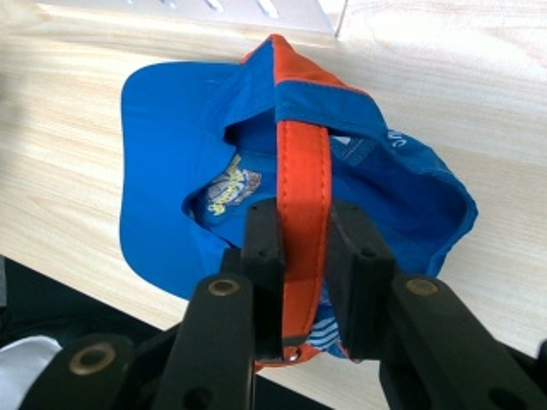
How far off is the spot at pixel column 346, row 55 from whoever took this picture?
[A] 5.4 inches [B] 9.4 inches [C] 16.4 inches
B
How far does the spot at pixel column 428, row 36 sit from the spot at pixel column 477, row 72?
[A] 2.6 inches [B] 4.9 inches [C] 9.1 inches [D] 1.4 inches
D
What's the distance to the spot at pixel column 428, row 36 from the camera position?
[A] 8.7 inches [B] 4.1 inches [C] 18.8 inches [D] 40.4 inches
A
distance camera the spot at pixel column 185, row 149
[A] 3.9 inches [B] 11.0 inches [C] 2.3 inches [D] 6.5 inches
B
